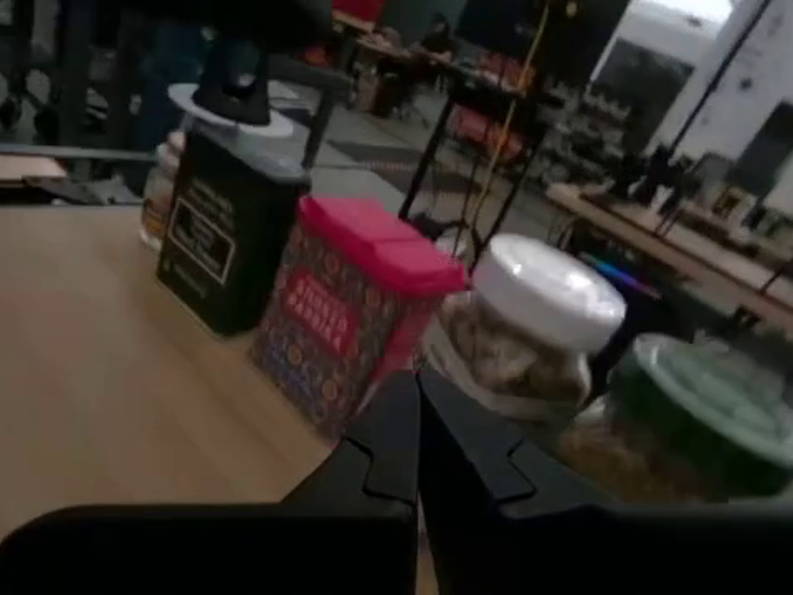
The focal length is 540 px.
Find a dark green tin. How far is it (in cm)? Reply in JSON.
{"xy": [222, 230], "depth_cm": 23.3}
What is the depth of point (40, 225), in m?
0.276
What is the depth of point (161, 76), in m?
2.277
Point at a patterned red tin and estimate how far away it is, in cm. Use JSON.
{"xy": [346, 309], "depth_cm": 20.9}
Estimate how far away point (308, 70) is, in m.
2.673
